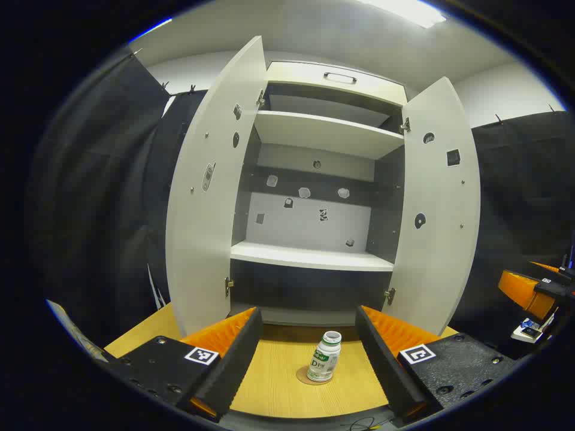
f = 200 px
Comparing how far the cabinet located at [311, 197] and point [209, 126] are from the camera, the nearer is point [209, 126].
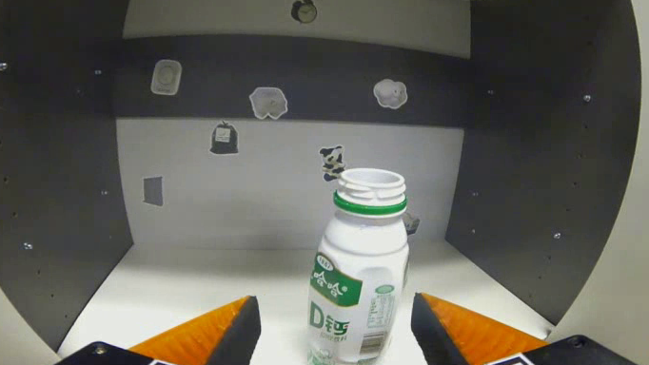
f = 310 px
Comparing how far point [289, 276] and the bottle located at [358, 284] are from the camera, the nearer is the bottle located at [358, 284].
